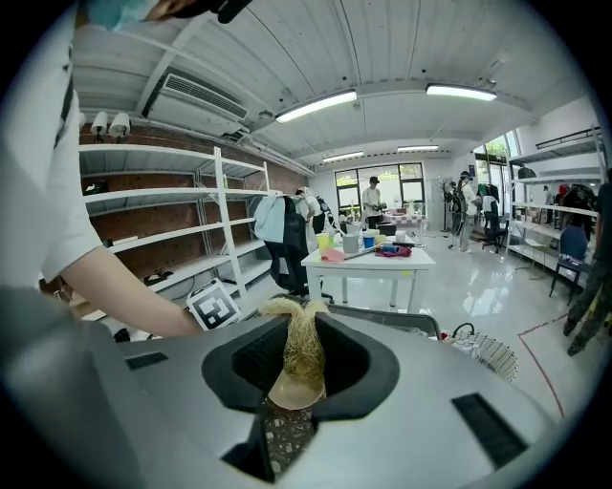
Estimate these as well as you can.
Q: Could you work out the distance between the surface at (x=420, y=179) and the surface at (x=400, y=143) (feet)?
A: 5.7 feet
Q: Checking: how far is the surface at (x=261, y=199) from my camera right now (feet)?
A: 8.6 feet
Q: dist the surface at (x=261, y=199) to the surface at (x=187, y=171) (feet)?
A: 4.4 feet
